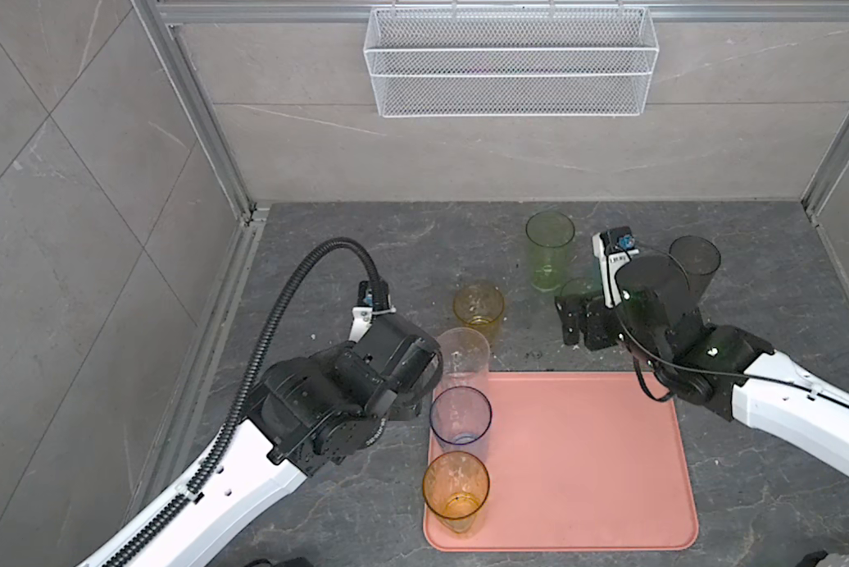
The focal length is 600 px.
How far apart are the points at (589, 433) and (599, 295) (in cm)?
29.4
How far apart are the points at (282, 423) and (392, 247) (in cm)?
71.3
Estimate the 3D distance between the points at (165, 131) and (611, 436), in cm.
87.0
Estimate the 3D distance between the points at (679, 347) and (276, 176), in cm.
92.0
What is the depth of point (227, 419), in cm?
44.6
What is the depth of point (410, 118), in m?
1.109
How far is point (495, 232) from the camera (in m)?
1.193
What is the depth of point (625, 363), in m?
0.997
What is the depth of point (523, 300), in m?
1.085
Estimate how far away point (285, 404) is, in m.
0.463
